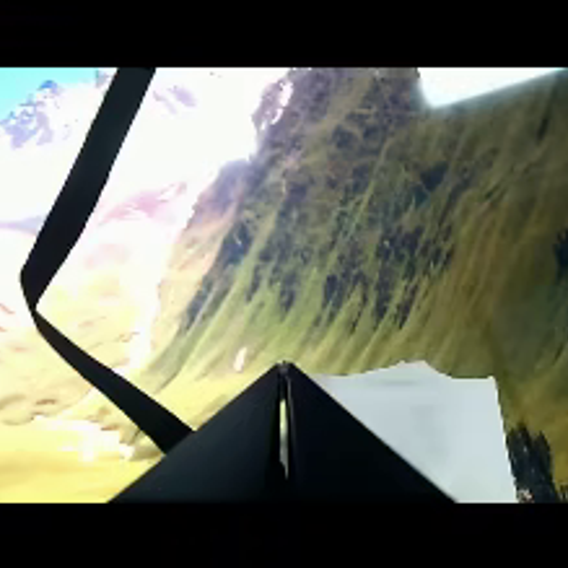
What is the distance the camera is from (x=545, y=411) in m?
0.55

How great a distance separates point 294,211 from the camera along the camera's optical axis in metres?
0.49

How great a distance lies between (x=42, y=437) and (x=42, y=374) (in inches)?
1.54

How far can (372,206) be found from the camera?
20.18 inches

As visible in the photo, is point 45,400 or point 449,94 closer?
point 45,400

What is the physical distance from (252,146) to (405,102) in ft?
0.50

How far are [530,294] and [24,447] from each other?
43.2cm

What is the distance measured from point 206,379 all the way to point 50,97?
0.23 m

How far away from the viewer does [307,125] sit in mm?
507

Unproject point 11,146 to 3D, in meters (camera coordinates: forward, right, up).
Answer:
(0.418, -0.184, 0.093)

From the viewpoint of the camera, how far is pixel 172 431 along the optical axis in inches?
16.43

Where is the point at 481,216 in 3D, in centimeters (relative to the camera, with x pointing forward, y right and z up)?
(55.5, 17.3, 5.9)

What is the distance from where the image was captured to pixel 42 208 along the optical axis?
1.366 ft

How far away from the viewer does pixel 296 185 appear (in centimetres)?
49.1

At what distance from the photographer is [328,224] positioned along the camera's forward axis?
49.4cm

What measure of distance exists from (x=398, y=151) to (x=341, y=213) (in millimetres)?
83

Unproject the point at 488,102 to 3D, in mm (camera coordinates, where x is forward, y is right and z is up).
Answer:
(582, 188, 167)

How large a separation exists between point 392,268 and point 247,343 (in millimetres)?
141

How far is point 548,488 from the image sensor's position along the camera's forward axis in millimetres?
542

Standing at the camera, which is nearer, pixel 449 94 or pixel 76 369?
pixel 76 369
